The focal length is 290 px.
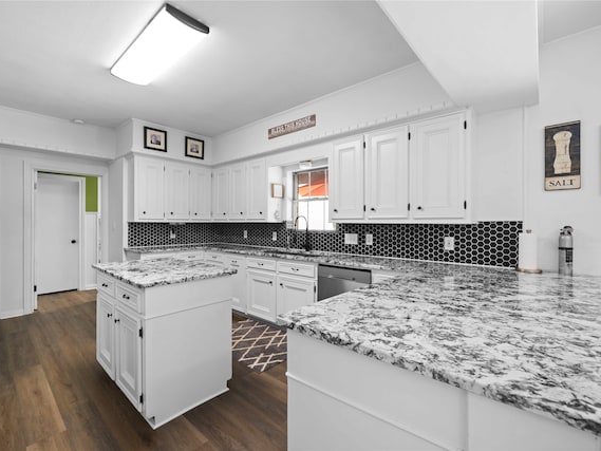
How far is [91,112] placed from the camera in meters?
3.95

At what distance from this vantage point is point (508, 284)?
1.72m

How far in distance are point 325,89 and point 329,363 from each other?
305cm

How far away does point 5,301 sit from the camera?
4.08 meters

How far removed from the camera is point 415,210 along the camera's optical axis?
277cm

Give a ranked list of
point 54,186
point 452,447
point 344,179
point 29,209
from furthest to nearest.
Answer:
1. point 54,186
2. point 29,209
3. point 344,179
4. point 452,447

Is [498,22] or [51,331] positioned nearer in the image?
[498,22]

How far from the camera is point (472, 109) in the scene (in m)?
2.45

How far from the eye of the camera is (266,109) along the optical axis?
388 cm

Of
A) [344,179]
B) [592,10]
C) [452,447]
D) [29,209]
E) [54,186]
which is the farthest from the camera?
[54,186]

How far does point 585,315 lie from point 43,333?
4.89 m

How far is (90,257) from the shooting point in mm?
5705

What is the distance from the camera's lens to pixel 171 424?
1.91 metres

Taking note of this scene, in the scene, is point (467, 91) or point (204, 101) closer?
point (467, 91)

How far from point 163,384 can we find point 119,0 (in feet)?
8.41

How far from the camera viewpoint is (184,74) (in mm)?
2941

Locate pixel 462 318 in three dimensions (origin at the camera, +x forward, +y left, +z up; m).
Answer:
(1.07, -0.60, -0.34)

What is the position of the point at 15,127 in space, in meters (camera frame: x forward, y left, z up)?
(3.87, 3.72, 1.28)

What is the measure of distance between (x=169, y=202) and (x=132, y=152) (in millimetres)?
894

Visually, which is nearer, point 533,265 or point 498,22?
point 498,22

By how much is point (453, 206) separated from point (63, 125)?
5197 millimetres

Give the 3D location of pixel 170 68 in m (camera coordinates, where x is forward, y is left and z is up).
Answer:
(2.83, 1.25, 1.51)

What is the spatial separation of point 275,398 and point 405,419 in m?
1.64
